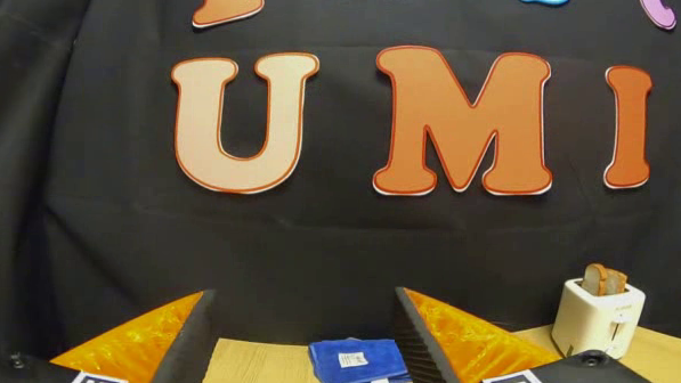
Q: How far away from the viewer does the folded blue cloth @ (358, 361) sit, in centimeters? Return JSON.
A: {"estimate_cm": 59.9}
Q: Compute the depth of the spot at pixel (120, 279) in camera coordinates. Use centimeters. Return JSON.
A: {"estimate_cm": 65.9}
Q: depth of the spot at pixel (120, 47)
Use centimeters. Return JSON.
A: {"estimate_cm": 64.0}
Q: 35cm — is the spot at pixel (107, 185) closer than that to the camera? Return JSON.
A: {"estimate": false}
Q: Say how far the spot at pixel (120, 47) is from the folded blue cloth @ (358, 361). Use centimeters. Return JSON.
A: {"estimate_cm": 88.1}
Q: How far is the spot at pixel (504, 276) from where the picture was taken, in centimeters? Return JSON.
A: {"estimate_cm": 64.3}
